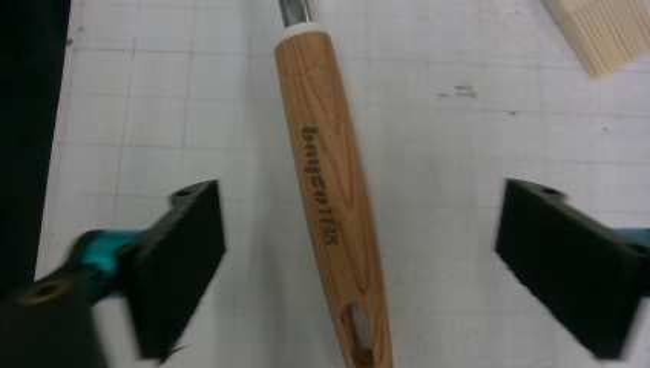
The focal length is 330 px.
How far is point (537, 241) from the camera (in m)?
0.078
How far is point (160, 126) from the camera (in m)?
0.130
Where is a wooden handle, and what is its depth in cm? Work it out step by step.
Position in the image: (333, 190)
Edges: (302, 203), (367, 190)
Apparent size = sqrt((367 - 302)**2 + (203 - 190)**2) = 66 px
Real size ~ 2.2 cm
Distance from the camera = focal length * real size / apparent size = 330 * 2.2 / 66 = 11.0 cm
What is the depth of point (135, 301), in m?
0.061
